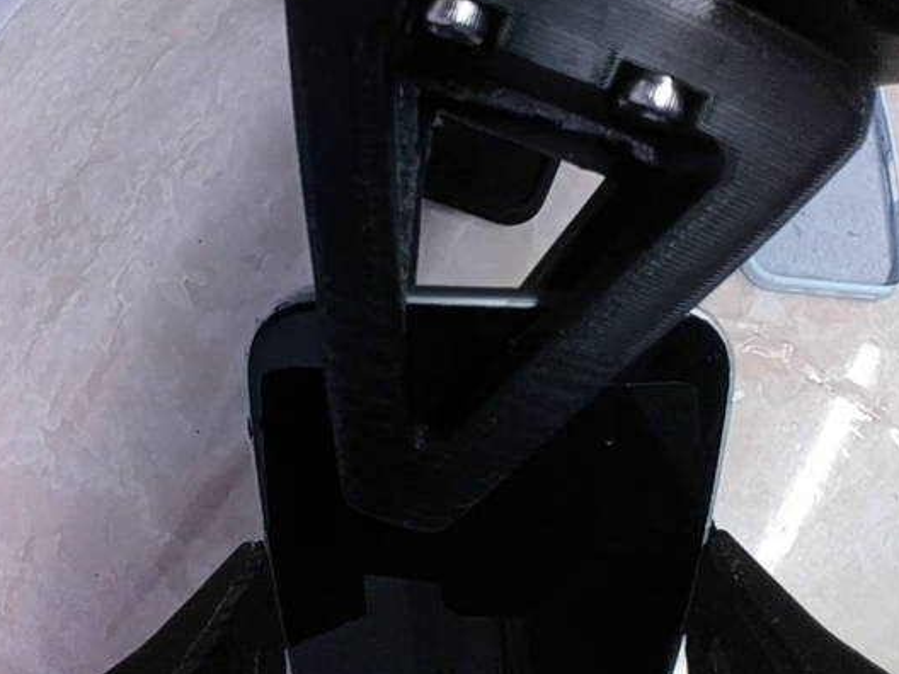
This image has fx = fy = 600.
Relative to the gripper's fingertips, the black phone at [608, 513] is positioned 0.019 meters right, 0.016 meters up and 0.001 meters back.
